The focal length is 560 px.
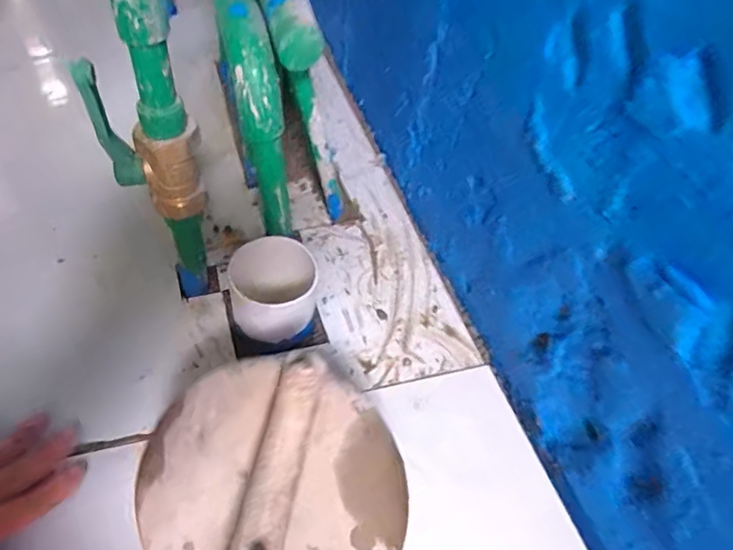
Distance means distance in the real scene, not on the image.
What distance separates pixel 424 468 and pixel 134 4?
1.250 feet

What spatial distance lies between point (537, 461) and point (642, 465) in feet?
0.348

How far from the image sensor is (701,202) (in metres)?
0.290

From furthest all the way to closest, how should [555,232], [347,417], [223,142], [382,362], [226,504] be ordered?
[223,142]
[382,362]
[555,232]
[347,417]
[226,504]

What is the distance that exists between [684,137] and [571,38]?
0.098 metres

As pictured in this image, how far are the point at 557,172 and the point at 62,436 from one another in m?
0.410

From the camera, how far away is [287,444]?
0.980 ft

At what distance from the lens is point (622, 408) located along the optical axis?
1.207 ft

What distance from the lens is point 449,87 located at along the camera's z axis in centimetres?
49.4

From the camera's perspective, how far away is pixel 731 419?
0.296 metres

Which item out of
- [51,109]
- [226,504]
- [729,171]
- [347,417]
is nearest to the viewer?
[729,171]

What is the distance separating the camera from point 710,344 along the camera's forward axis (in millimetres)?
300

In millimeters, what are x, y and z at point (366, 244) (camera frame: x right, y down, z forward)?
(-4, -30, 574)

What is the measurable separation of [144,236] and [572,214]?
1.247 ft

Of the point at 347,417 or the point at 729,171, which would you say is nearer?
the point at 729,171

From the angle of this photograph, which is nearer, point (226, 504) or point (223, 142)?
point (226, 504)

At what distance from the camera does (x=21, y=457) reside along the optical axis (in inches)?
14.63

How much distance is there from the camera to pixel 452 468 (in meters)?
0.446

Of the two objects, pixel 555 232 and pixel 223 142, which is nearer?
pixel 555 232

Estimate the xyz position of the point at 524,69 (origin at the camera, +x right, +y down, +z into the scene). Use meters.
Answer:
(0.101, -0.136, 0.396)

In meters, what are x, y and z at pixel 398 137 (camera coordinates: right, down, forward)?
(0.029, -0.147, 0.611)

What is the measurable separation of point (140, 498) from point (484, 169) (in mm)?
347

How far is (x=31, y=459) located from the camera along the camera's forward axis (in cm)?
37.8
